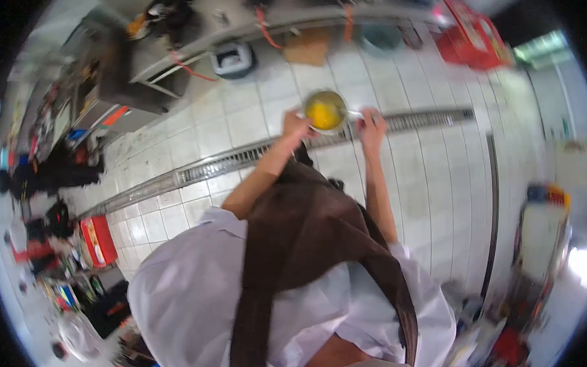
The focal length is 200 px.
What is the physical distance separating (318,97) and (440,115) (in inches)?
63.32

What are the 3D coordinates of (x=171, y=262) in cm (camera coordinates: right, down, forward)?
(-11.5, 7.2, 15.5)

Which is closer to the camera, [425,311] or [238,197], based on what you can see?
[425,311]

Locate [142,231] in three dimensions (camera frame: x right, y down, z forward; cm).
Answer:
(-159.9, 49.1, 166.7)

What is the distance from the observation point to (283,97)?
1.505 meters

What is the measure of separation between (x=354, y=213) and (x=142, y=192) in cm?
210.5

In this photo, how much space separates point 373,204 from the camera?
1.534 feet

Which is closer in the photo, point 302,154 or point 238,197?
point 238,197

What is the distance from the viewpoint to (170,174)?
5.225 ft

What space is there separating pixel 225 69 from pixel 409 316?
1525 mm

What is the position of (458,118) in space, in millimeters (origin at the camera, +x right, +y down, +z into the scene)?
(1605, -653, 1409)

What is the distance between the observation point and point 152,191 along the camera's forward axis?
5.289ft

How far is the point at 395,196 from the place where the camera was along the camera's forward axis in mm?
1503

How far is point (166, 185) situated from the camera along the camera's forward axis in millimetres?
1622

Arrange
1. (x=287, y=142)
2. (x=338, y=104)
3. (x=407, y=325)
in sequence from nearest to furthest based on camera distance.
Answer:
1. (x=407, y=325)
2. (x=287, y=142)
3. (x=338, y=104)

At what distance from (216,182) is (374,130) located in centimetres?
137.9

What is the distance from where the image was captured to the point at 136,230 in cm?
164.7

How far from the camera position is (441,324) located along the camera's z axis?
0.150 m

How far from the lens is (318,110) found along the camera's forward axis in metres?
0.565

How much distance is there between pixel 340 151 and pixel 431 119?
3.045ft

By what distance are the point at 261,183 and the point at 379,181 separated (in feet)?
0.940

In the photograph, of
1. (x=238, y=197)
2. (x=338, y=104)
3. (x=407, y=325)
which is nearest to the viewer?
(x=407, y=325)

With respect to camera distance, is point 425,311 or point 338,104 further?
point 338,104
